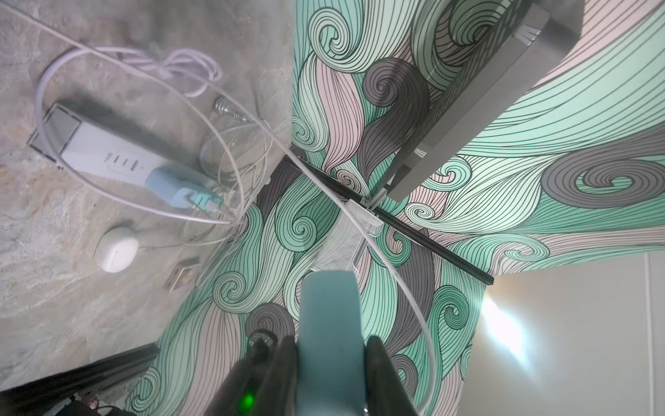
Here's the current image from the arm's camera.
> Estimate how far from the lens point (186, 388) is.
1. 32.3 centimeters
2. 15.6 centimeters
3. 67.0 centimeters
3.
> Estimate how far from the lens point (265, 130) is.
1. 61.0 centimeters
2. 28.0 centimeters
1.
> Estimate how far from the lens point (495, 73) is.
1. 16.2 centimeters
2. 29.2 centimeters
2.
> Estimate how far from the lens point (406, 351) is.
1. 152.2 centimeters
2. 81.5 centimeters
2.
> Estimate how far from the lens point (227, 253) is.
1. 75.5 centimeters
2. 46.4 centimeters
1.
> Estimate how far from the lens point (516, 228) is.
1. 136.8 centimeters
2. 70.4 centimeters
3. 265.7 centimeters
2.
